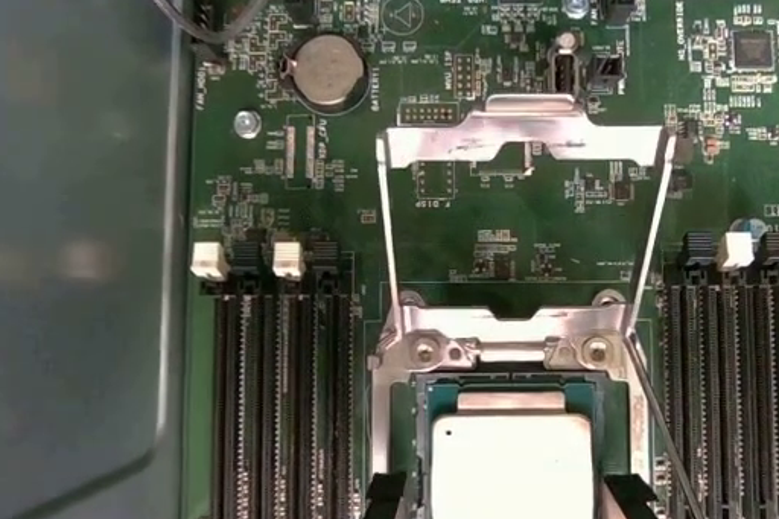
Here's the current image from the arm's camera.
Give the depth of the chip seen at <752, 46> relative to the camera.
roughly 174 mm
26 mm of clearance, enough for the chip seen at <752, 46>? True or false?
true
